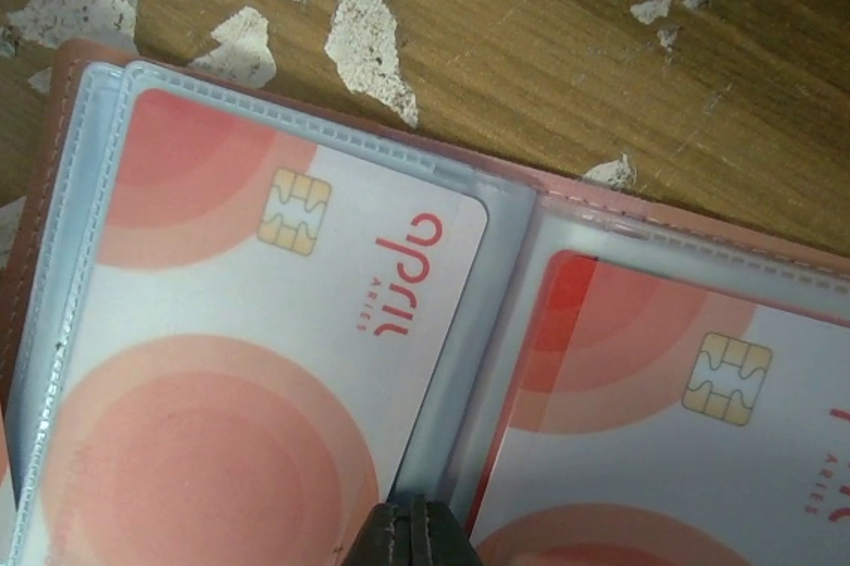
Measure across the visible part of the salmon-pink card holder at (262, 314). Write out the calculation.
True size ≈ 7.0 cm
Opposite edges: (27, 327), (444, 460)
Apparent size = sqrt((444 - 27)^2 + (460 - 327)^2) = 438 px
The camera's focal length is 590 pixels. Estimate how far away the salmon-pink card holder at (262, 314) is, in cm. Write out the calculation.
Distance from the camera = focal length * true size / apparent size = 590 * 7.0 / 438 = 9.4 cm
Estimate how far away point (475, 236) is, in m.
0.09
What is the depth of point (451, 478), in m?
0.09
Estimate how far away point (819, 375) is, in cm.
7.9
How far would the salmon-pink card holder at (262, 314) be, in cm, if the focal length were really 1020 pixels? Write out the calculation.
Distance from the camera = focal length * true size / apparent size = 1020 * 7.0 / 438 = 16.3 cm
